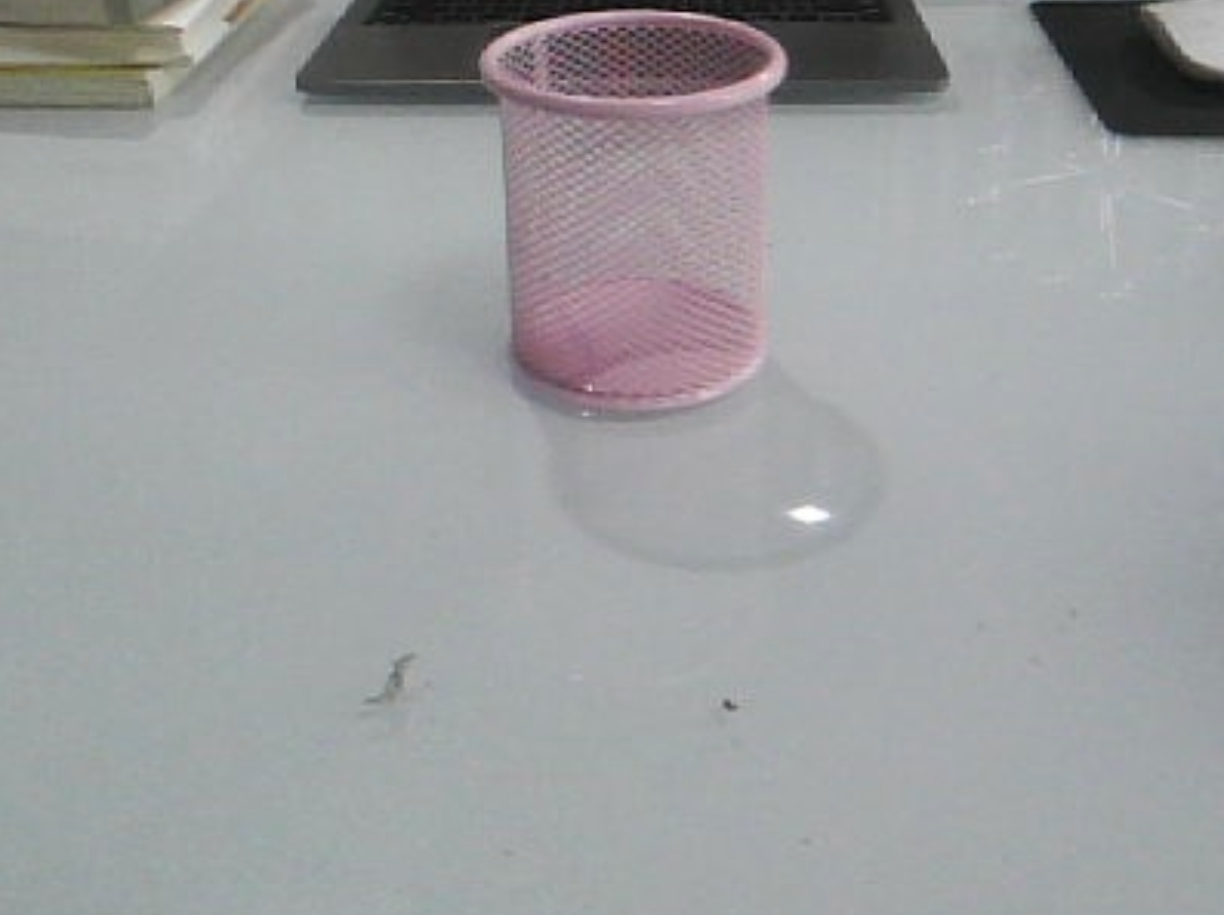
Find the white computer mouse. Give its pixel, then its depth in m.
(1203, 35), 0.706 m
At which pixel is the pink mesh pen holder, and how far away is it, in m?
(636, 134), 0.413 m
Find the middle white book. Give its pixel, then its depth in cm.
(164, 38), 69.7 cm
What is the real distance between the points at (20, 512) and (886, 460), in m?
0.239
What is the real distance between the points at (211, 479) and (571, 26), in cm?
17.5
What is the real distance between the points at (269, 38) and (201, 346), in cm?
35.8
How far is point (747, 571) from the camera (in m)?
0.385
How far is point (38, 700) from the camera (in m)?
0.342
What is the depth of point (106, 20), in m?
0.683
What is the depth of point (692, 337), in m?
0.442
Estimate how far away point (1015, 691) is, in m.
0.344
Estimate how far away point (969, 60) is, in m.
0.766
